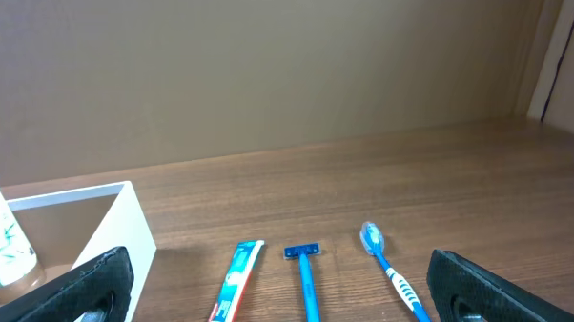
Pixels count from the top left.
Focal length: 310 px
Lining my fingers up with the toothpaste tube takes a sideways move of 48 mm to the left.
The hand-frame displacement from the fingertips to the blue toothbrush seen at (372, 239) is 92 mm to the right, 161 mm down and 198 mm forward.
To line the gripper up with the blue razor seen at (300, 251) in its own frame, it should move 13 mm to the right and 180 mm down.
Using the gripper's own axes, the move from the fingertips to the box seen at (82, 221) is 243 mm to the left, 156 mm down and 220 mm forward.
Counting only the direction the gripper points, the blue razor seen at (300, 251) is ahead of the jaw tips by 200 mm.
